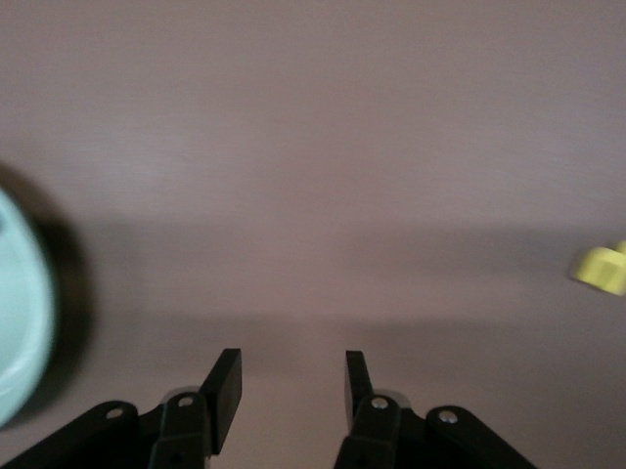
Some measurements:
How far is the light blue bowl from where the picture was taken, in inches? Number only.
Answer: 9.9
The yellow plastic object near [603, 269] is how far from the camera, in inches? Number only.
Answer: 9.2
